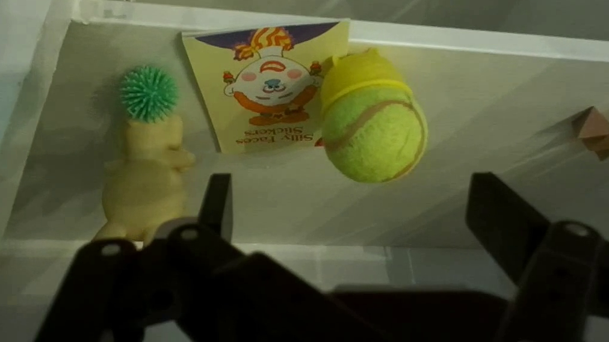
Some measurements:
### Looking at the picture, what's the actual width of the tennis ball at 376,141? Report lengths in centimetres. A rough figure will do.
Approximately 6 centimetres

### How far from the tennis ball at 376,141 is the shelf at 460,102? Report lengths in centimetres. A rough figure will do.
Approximately 13 centimetres

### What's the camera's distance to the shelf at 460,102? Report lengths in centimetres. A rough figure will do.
Approximately 34 centimetres

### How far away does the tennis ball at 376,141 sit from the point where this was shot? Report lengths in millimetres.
Approximately 249 millimetres

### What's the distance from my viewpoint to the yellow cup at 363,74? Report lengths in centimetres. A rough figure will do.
Approximately 27 centimetres

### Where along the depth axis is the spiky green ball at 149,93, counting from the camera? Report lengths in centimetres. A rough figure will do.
Approximately 28 centimetres

